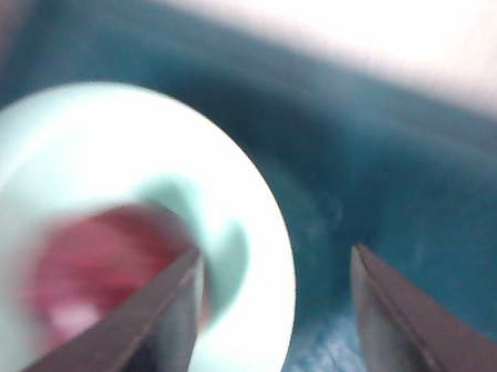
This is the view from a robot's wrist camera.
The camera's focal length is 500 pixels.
distance from fingertips to the plum at (93,273)?
8.4 centimeters from the fingertips.
Say whether the bowl at (254,247) is less than 3.6 centimeters from the pincer tips. Return a boolean.
False
